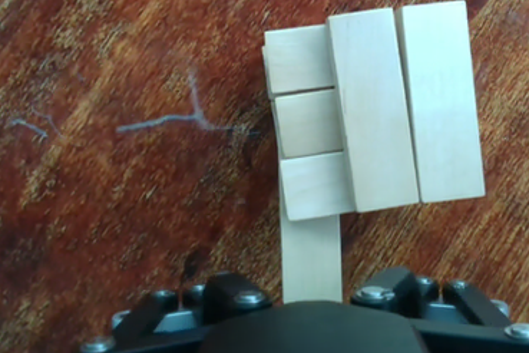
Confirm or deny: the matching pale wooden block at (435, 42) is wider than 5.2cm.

no

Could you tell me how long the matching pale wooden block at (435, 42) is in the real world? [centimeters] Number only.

7

